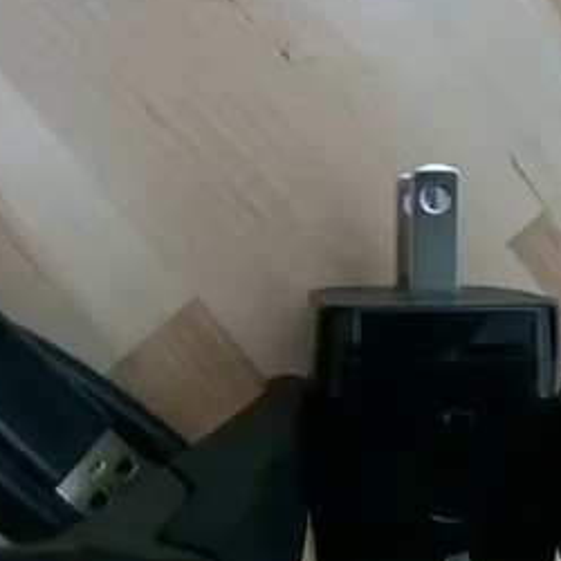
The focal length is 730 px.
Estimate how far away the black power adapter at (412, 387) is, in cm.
9.1
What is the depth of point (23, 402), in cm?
9.0
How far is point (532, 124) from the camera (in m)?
0.12
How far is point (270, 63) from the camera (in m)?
0.11
